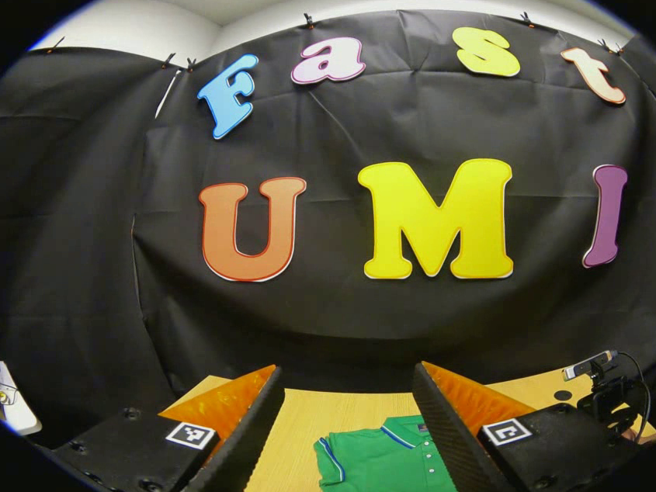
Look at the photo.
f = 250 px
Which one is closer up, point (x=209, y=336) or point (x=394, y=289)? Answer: The closer one is point (x=394, y=289).
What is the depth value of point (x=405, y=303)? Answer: It's 18.8 inches away.
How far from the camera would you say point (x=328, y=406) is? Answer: 17.2 inches from the camera.
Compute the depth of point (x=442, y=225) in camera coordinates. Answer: Close to 17.5 inches.
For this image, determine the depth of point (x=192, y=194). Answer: It's 22.6 inches away.
